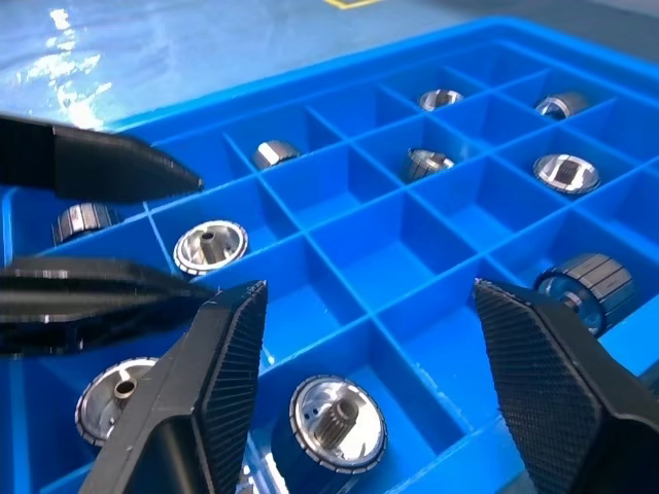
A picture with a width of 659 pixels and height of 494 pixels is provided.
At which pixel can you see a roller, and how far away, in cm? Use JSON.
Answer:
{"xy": [339, 422], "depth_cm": 12.8}

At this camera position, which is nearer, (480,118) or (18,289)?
(18,289)

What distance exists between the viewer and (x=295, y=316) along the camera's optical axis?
7.32 inches

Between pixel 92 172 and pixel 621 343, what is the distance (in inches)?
6.98

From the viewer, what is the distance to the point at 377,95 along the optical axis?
25.9 centimetres

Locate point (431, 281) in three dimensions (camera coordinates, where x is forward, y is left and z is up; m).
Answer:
(0.157, -0.041, -0.014)

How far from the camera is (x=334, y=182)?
23.1 centimetres

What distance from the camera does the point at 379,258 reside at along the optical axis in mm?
210

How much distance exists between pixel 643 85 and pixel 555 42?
59 mm

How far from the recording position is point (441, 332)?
179 mm

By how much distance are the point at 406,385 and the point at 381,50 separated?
0.202m

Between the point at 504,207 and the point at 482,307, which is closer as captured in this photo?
the point at 482,307

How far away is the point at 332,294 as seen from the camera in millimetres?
176

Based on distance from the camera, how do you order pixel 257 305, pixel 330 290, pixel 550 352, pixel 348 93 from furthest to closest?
pixel 348 93 > pixel 330 290 > pixel 257 305 > pixel 550 352

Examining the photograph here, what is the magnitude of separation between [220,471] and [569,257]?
180 millimetres

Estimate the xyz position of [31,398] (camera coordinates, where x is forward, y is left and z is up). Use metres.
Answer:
(0.122, 0.089, -0.046)

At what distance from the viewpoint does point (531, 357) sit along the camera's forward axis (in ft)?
0.250

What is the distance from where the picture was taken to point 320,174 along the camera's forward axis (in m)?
0.223
